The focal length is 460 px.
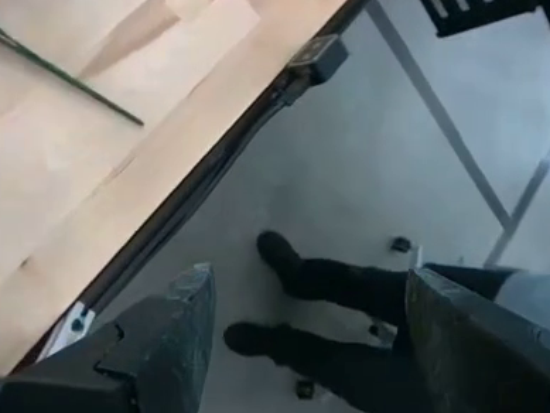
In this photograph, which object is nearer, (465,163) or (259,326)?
(259,326)

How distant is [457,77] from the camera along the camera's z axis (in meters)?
1.886

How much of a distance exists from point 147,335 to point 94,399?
20mm

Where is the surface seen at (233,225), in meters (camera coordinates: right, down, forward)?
(-0.124, 0.058, 1.387)

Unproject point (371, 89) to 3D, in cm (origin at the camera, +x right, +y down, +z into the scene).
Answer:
(34.5, -41.9, 164.5)

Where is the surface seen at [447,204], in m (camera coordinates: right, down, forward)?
(0.721, -0.009, 1.910)

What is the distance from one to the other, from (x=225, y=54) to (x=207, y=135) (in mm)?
81

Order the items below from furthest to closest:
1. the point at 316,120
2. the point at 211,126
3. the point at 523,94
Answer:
1. the point at 523,94
2. the point at 316,120
3. the point at 211,126

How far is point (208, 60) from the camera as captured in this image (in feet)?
1.428

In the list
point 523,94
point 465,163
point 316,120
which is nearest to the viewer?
point 316,120

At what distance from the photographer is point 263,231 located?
1444mm

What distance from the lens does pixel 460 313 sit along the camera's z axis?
0.081 metres

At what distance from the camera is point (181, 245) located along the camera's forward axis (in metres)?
1.301

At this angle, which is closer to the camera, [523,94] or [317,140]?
[317,140]

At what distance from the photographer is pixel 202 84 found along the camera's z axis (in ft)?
1.425

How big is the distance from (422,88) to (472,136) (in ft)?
1.227

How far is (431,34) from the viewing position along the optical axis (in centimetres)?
179.0

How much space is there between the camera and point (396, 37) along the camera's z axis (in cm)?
169.0

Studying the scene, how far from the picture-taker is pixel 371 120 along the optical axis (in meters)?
1.651

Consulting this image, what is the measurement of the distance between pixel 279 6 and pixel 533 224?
2235 millimetres

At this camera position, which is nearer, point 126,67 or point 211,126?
point 126,67

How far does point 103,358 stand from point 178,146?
0.377 meters

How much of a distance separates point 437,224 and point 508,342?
1924 mm
